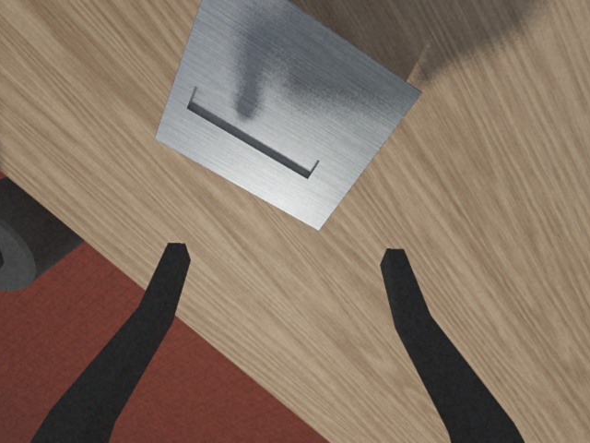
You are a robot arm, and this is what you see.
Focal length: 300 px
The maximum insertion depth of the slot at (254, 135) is 5 mm.
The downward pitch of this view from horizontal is 61°.
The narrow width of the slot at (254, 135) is 13 mm.
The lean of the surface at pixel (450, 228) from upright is 90°.
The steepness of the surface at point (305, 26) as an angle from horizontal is 0°.
